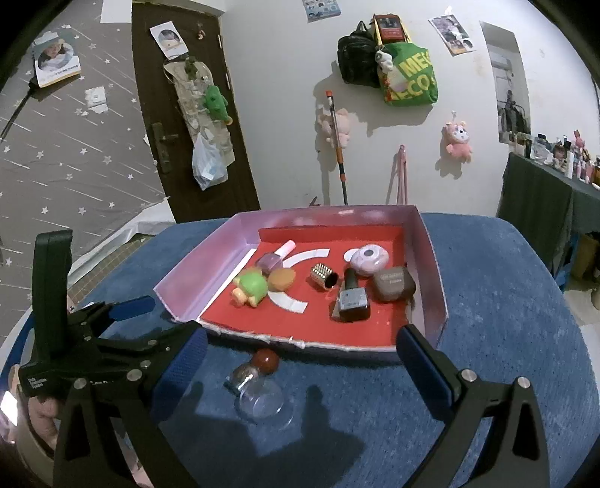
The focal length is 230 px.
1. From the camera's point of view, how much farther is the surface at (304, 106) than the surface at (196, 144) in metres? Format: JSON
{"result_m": 0.192}
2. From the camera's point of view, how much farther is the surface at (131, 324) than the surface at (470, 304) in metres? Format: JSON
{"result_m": 0.081}
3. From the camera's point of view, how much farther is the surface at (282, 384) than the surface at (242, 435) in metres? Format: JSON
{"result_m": 0.042}
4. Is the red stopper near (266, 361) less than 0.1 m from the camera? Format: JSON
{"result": false}
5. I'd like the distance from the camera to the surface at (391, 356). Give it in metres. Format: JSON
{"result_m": 0.175}
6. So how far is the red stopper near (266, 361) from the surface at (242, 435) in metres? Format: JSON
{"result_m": 0.077}
